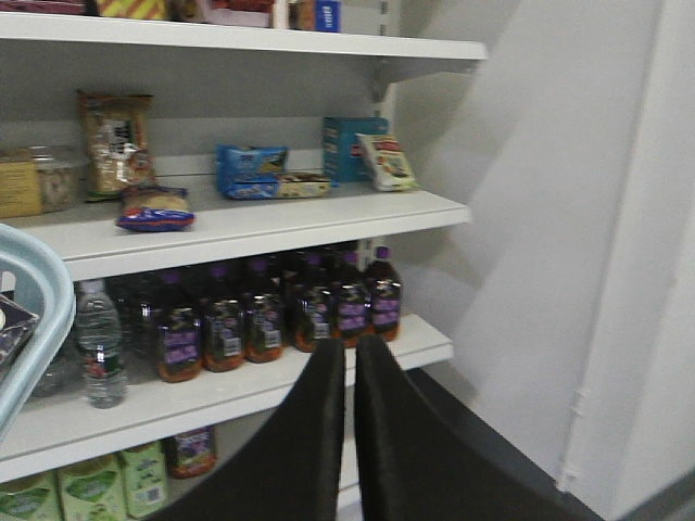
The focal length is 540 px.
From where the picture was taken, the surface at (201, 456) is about 112.7 centimeters away.
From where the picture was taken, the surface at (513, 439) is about 125.3 centimeters away.
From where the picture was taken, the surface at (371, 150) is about 127.9 centimeters away.
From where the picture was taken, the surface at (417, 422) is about 8.4 centimeters away.
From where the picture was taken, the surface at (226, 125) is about 127.8 centimeters away.
